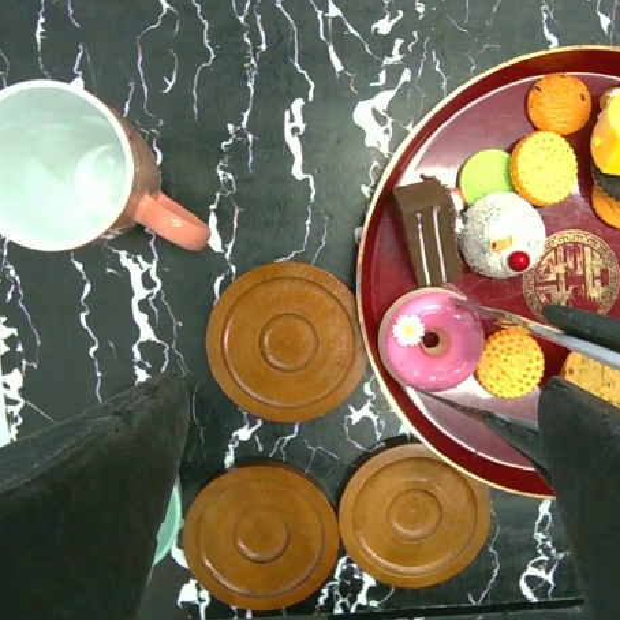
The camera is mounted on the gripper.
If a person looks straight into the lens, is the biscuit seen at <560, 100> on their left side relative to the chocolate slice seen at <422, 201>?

yes

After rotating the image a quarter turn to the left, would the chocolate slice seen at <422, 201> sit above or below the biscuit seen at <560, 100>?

below

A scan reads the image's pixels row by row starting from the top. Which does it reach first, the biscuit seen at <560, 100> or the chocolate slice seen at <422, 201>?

the biscuit

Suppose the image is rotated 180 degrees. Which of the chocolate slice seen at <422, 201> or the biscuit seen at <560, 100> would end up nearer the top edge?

the chocolate slice

